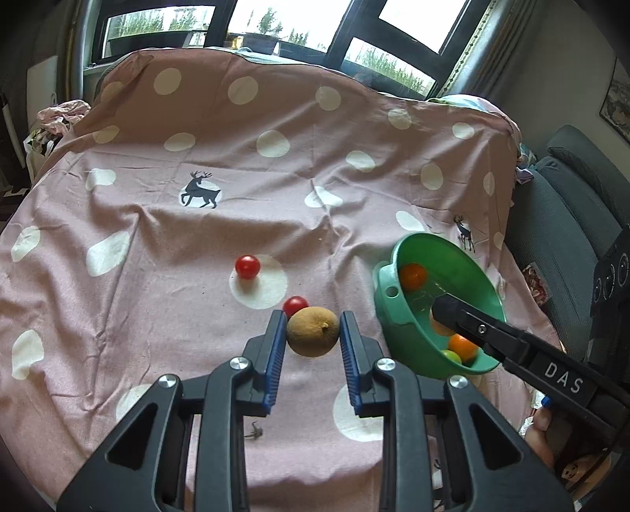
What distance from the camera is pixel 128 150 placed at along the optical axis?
0.337 meters

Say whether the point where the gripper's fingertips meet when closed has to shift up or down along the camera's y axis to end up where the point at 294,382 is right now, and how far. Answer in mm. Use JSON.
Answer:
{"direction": "down", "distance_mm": 85}

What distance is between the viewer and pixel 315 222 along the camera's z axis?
12.72 inches

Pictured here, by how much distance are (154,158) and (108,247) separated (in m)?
0.230

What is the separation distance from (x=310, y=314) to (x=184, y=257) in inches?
8.20

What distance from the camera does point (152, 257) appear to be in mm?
235

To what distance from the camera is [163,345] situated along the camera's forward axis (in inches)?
7.43

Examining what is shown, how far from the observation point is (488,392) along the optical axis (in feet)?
0.831

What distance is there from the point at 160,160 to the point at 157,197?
11.4 centimetres

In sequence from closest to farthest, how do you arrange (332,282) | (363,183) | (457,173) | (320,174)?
(332,282) → (320,174) → (363,183) → (457,173)

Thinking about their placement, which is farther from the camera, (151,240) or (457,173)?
(457,173)

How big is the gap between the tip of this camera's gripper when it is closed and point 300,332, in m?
0.024

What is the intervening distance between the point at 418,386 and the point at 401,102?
694 millimetres

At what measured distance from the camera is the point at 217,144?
0.416 meters

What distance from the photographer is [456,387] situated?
2.42 inches

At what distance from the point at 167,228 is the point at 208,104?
1.147 feet

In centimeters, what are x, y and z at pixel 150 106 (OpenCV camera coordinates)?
(-37.3, -34.1, 36.6)

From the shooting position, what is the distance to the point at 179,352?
7.55 inches

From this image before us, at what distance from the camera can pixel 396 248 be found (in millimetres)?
266

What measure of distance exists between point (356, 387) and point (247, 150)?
0.452 m

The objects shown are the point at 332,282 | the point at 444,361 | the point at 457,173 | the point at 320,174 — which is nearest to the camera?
the point at 444,361

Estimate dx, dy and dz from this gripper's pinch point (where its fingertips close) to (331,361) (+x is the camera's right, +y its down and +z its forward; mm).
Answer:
(16, 72, 102)

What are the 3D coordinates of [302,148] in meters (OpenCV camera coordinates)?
(-0.027, -0.224, 0.462)

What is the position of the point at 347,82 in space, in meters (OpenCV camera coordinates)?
(0.080, -0.449, 0.496)

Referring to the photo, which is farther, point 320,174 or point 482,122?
point 482,122

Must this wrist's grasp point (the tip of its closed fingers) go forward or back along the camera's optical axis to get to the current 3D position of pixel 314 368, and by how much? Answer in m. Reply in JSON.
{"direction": "forward", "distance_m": 0.095}

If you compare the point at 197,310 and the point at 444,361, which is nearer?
the point at 444,361
